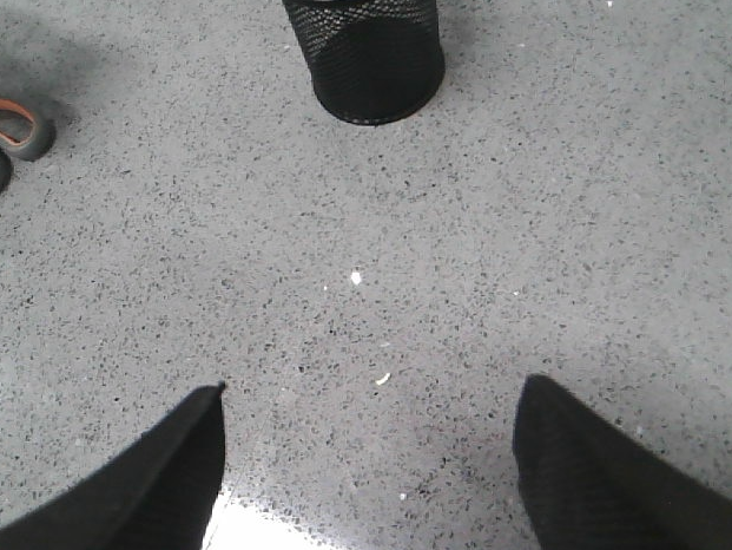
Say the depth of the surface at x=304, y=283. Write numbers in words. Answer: thirty-one centimetres
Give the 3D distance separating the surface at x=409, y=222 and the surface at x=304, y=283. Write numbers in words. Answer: seven centimetres
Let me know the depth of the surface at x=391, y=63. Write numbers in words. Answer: thirty-one centimetres
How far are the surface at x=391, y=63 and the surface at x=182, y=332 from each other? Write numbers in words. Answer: eighteen centimetres
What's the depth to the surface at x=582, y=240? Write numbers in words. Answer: twenty-nine centimetres
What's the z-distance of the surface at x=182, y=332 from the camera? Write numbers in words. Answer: thirty-one centimetres
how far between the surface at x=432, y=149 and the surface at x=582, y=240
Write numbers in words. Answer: ten centimetres
